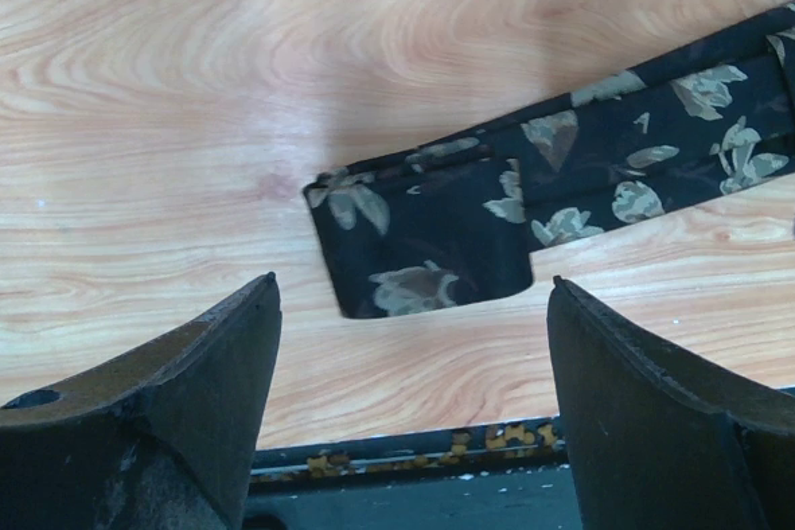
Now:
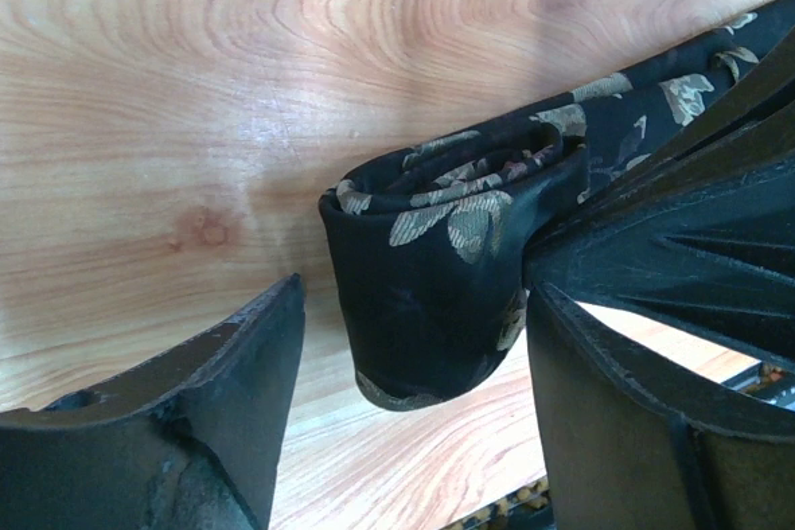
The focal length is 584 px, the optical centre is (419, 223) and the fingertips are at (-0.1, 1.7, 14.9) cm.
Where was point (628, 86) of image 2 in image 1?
[639, 85]
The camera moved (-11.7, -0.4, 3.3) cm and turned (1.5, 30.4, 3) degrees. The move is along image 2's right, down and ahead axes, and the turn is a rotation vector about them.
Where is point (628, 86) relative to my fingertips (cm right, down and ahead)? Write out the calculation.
In image 1: (639, 85)
Lens distortion: small
Without the rotation = (639, 85) rotated by (-1.5, -30.4, -3) degrees = (312, 105)
Disparity in x = 312 - 628 = -316 px
Pixels from centre = 312 - 419 = -107 px
Depth = (focal length * move right - pixels from centre * move ahead) / disparity = (584 * (-11.7) - (-107) * 3.3) / (-316) = (-6832.8 - (-353.1)) / (-316) = -6479.7 / (-316) = 20.5 cm
Right of the camera = (x - centre x) * depth / focal length = (628 - 419) * 20.5 / 584 = 7.3 cm
Down from the camera = (y - centre y) * depth / focal length = (86 - 223) * 20.5 / 584 = -4.8 cm
Offset = (right, down, depth) - fingertips = (7.3, -4.8, 20.5) - (-0.1, 1.7, 14.9) = (7.4, -6.5, 5.6) cm
Would the fingertips close on that exact spot? no
